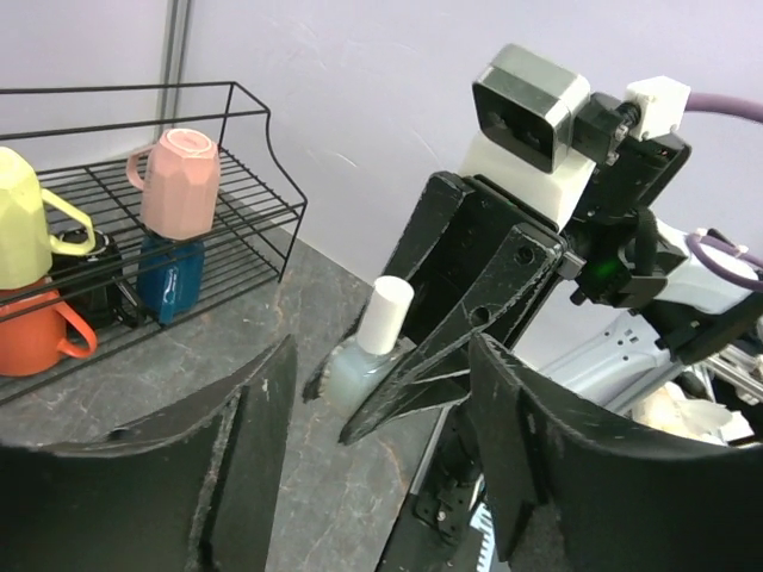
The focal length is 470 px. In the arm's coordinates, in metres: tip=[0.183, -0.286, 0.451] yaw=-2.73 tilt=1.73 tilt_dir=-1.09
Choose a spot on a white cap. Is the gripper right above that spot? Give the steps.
White cap: pixel (388, 306)
Where the gripper would land: below the picture
Error right in the picture ≈ 0.006 m
Error up in the picture ≈ 0.030 m
Picture right, in the arm's axes = (cos(yaw), sin(yaw)) = (cos(-2.73), sin(-2.73)) = (-0.916, -0.400)
Picture up, in the arm's axes = (-sin(yaw), cos(yaw)) = (0.400, -0.916)
Move = error right · picture right + error up · picture up = 0.006 · (-0.916, -0.400) + 0.030 · (0.400, -0.916) = (0.007, -0.030) m
New position = tip + move = (0.183, -0.286) + (0.007, -0.030) = (0.190, -0.316) m
Length of the move = √(0.007² + (-0.030)²) = 0.031 m
Lined up (within 0.02 m)? 0.031 ≥ 0.02, so no
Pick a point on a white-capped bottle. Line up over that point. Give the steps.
White-capped bottle: pixel (366, 356)
Where the gripper would land: below the picture
Error right in the picture ≈ 0.008 m
Error up in the picture ≈ 0.029 m
Picture right, in the arm's axes = (cos(yaw), sin(yaw)) = (cos(-2.73), sin(-2.73)) = (-0.916, -0.400)
Picture up, in the arm's axes = (-sin(yaw), cos(yaw)) = (0.400, -0.916)
Move = error right · picture right + error up · picture up = 0.008 · (-0.916, -0.400) + 0.029 · (0.400, -0.916) = (0.004, -0.030) m
New position = tip + move = (0.183, -0.286) + (0.004, -0.030) = (0.187, -0.316) m
Length of the move = √(0.004² + (-0.030)²) = 0.030 m
Lined up before moving (within 0.02 m)? 0.030 ≥ 0.02, so no
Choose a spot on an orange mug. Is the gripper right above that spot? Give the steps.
Orange mug: pixel (181, 184)
Where the gripper would land: below the picture
Error right in the picture ≈ -0.159 m
Error up in the picture ≈ 0.363 m
Picture right, in the arm's axes = (cos(yaw), sin(yaw)) = (cos(-2.73), sin(-2.73)) = (-0.916, -0.400)
Picture up, in the arm's axes = (-sin(yaw), cos(yaw)) = (0.400, -0.916)
Move = error right · picture right + error up · picture up = -0.159 · (-0.916, -0.400) + 0.363 · (0.400, -0.916) = (0.291, -0.269) m
New position = tip + move = (0.183, -0.286) + (0.291, -0.269) = (0.474, -0.555) m
Length of the move = √(0.291² + (-0.269)²) = 0.396 m
Lined up (within 0.02 m)? 0.396 ≥ 0.02, so no
